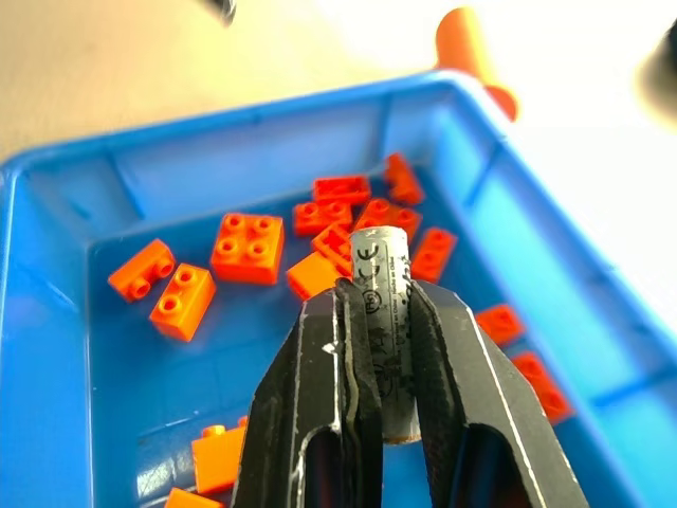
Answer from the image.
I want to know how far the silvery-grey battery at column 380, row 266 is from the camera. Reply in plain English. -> Looking through the camera, the silvery-grey battery at column 380, row 266 is about 3.7 inches away.
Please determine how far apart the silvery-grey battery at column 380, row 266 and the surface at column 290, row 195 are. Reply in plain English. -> The Euclidean distance from the silvery-grey battery at column 380, row 266 to the surface at column 290, row 195 measures 6.2 inches.
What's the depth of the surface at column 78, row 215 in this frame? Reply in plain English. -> The surface at column 78, row 215 lies at roughly 8.2 inches from the camera.
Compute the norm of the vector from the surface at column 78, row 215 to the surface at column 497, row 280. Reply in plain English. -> The distance of the surface at column 78, row 215 from the surface at column 497, row 280 is about 8.5 inches.
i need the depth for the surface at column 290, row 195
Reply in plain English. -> The surface at column 290, row 195 lies at roughly 9.6 inches from the camera.
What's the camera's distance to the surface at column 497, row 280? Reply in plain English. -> The distance from the camera to the surface at column 497, row 280 is 8.5 inches.
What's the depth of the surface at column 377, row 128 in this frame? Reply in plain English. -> The distance from the camera to the surface at column 377, row 128 comes out to 9.0 inches.
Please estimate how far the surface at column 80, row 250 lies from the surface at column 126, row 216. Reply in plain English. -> A straight line from the surface at column 80, row 250 to the surface at column 126, row 216 would be 1.2 inches long.
